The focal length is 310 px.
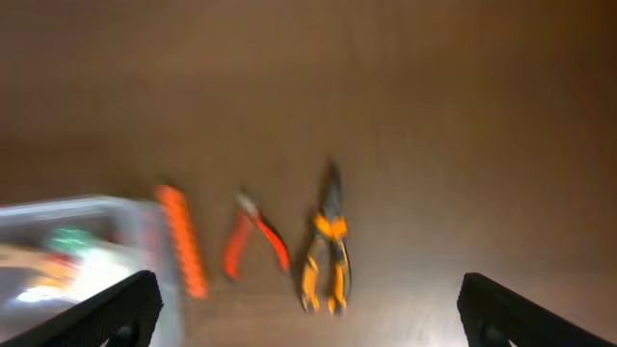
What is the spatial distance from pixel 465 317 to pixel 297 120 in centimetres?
28.6

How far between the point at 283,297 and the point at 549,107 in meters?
0.375

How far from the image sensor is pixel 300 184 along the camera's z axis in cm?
35.3

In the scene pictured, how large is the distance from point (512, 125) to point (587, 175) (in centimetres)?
10.6

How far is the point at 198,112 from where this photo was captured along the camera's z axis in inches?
13.83

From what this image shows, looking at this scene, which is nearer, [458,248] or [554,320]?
[554,320]

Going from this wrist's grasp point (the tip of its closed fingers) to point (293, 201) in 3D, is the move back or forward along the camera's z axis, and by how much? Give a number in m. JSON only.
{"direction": "forward", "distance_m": 0.258}

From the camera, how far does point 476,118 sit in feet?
1.171

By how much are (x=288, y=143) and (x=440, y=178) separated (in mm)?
177

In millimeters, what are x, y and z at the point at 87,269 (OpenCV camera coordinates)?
(-242, 108, 344)

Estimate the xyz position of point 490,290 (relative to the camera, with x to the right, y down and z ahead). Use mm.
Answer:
(47, 30, 79)

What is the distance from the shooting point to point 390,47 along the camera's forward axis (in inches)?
14.00

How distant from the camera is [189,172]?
0.351m

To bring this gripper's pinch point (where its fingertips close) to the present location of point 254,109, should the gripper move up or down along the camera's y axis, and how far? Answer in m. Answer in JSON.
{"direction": "up", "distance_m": 0.106}

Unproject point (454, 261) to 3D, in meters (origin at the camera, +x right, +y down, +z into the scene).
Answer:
(0.170, 0.102, 0.356)

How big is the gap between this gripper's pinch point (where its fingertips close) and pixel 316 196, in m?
0.259

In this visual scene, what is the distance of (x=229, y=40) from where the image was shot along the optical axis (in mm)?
352

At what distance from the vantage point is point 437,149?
1.167 ft

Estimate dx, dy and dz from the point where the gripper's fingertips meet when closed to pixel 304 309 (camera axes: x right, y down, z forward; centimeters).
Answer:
(-0.2, 12.1, 25.8)

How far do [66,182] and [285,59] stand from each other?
28.4cm

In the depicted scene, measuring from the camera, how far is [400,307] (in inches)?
13.95

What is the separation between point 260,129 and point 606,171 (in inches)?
15.83

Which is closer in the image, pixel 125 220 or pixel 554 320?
pixel 554 320

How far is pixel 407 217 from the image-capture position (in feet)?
1.164

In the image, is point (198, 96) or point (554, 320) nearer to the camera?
point (554, 320)
